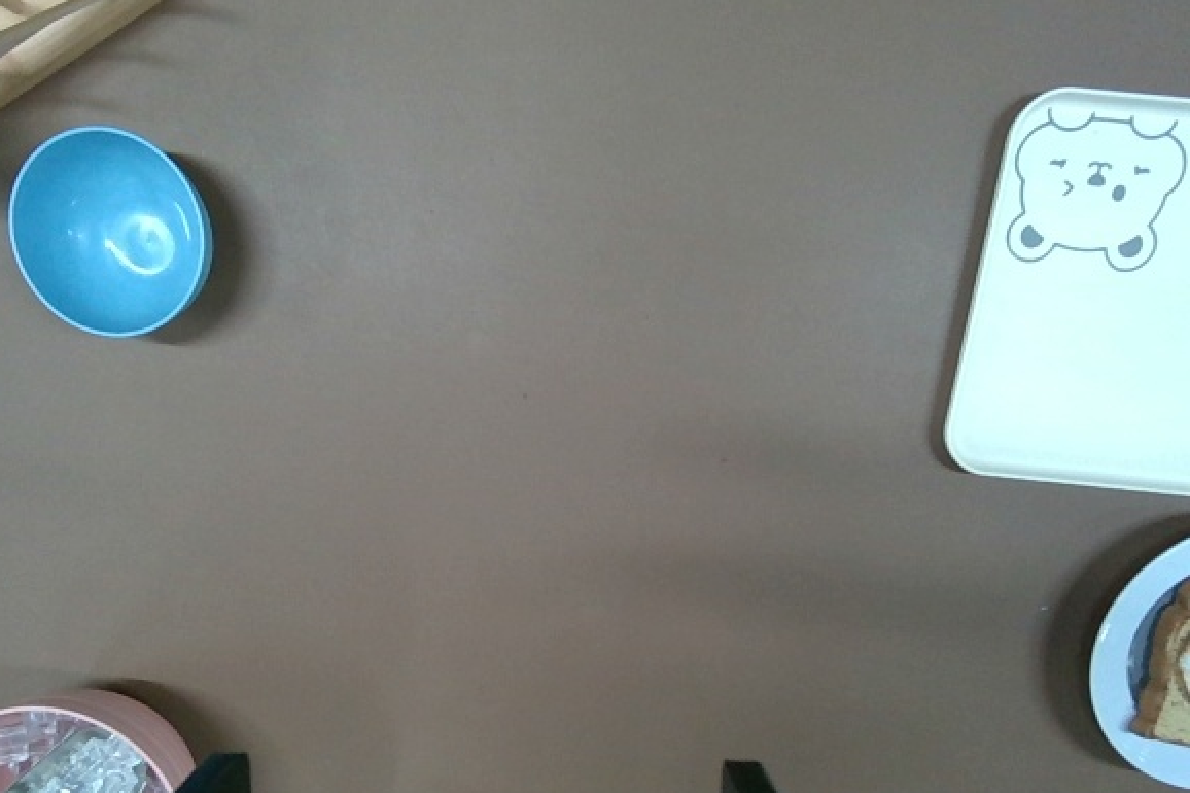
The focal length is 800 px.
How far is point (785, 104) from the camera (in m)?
0.55
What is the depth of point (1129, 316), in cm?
57.0
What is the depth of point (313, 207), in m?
0.57
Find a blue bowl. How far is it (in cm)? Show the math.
Pixel: (108, 217)
Endpoints: (42, 298), (174, 166)
Span in the image = √((174 − 42)² + (298 − 166)²) = 187 px
Physical span ≈ 13.3 cm
Depth = focal length × physical span / span in the image = 800 × 13.3 / 187 = 56.9 cm
